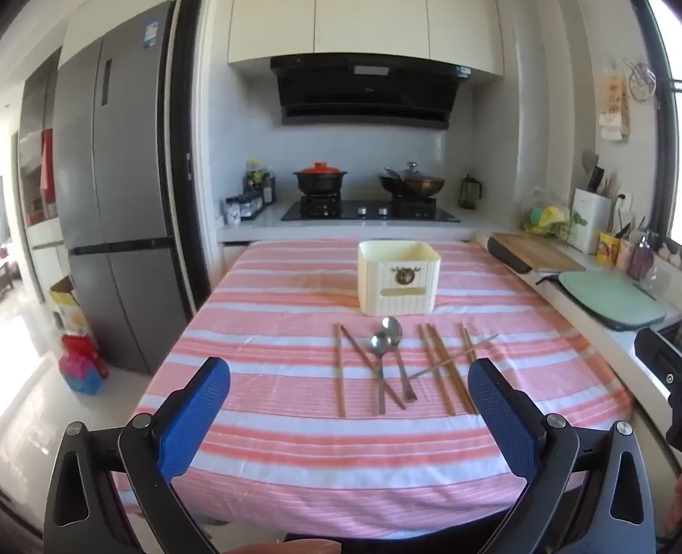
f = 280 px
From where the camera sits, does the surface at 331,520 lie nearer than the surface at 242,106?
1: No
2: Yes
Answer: 2
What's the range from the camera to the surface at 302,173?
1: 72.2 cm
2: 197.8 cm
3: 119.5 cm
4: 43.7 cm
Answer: 3
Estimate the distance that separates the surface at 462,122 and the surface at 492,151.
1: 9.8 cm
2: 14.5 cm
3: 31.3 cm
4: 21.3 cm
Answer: 3
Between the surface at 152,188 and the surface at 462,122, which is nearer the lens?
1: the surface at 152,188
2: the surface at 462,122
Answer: 1
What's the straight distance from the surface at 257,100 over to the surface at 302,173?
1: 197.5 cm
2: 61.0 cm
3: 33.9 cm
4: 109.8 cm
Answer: 2
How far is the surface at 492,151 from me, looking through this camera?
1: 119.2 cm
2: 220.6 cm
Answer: 1
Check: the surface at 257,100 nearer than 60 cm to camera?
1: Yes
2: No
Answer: 2
